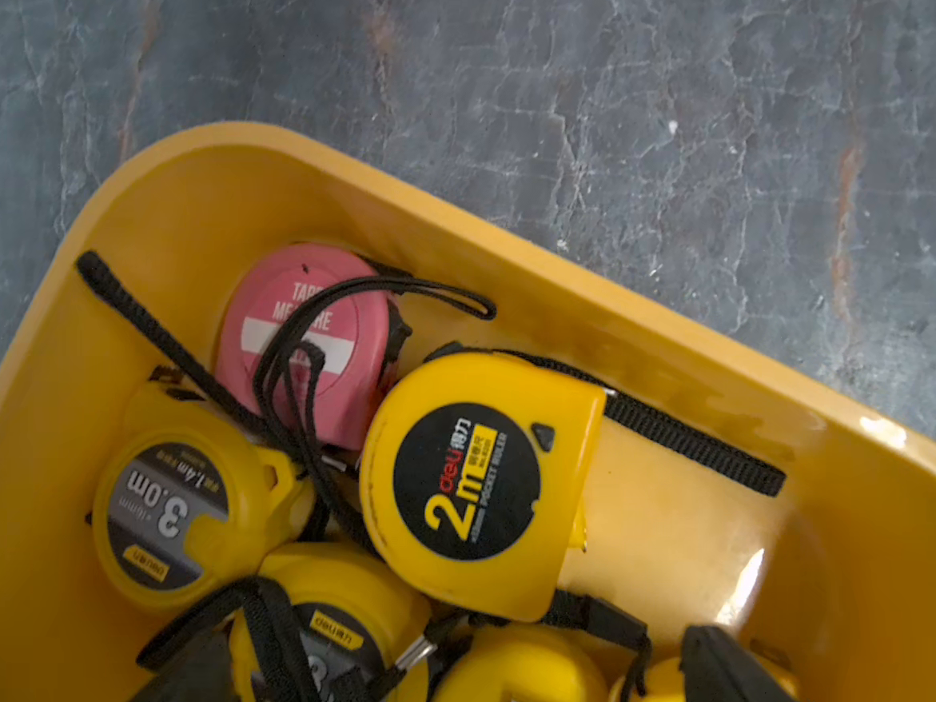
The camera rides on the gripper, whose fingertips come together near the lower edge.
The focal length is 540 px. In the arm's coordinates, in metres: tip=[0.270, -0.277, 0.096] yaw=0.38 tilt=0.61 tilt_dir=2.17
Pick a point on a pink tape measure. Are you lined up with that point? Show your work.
Pink tape measure: pixel (359, 333)
Going straight down, the gripper lands at: (470, 608)
Error right in the picture ≈ -0.036 m
Error up in the picture ≈ 0.066 m
Picture right, in the arm's axes = (cos(yaw), sin(yaw)) = (cos(0.38), sin(0.38)) = (0.929, 0.371)
Picture up, in the arm's axes = (-sin(yaw), cos(yaw)) = (-0.371, 0.929)
Move = error right * picture right + error up * picture up = -0.036 * (0.929, 0.371) + 0.066 * (-0.371, 0.929) = (-0.058, 0.048) m
New position = tip + move = (0.270, -0.277) + (-0.058, 0.048) = (0.212, -0.229) m
Distance to move = sqrt((-0.058)^2 + 0.048^2) = 0.075 m
Lined up (within 0.02 m)? 0.075 >= 0.02, so no
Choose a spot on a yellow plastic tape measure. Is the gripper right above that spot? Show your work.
Yellow plastic tape measure: pixel (364, 612)
Going straight down, the gripper lands at: (470, 608)
Error right in the picture ≈ -0.032 m
Error up in the picture ≈ -0.008 m
Picture right, in the arm's axes = (cos(yaw), sin(yaw)) = (cos(0.38), sin(0.38)) = (0.929, 0.371)
Picture up, in the arm's axes = (-sin(yaw), cos(yaw)) = (-0.371, 0.929)
Move = error right * picture right + error up * picture up = -0.032 * (0.929, 0.371) + (-0.008) * (-0.371, 0.929) = (-0.027, -0.019) m
New position = tip + move = (0.270, -0.277) + (-0.027, -0.019) = (0.243, -0.296) m
Distance to move = sqrt((-0.027)^2 + (-0.019)^2) = 0.033 m
Lined up (within 0.02 m)? 0.033 >= 0.02, so no
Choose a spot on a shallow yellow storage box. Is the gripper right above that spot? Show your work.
Shallow yellow storage box: pixel (886, 572)
Going straight down, the gripper lands at: (470, 608)
Error right in the picture ≈ 0.100 m
Error up in the picture ≈ 0.005 m
Picture right, in the arm's axes = (cos(yaw), sin(yaw)) = (cos(0.38), sin(0.38)) = (0.929, 0.371)
Picture up, in the arm's axes = (-sin(yaw), cos(yaw)) = (-0.371, 0.929)
Move = error right * picture right + error up * picture up = 0.100 * (0.929, 0.371) + 0.005 * (-0.371, 0.929) = (0.091, 0.042) m
New position = tip + move = (0.270, -0.277) + (0.091, 0.042) = (0.361, -0.235) m
Distance to move = sqrt(0.091^2 + 0.042^2) = 0.100 m
Lined up (within 0.02 m)? 0.100 >= 0.02, so no
